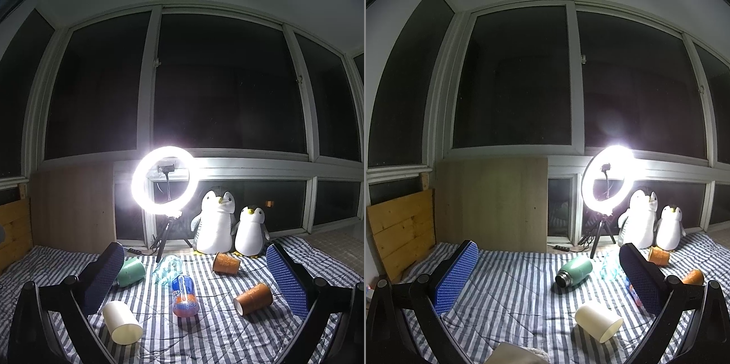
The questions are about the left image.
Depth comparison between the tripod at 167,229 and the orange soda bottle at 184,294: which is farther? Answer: the tripod
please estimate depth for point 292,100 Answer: approx. 77.2 cm
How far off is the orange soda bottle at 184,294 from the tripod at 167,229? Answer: approx. 34.6 cm
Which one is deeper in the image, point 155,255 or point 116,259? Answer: point 155,255
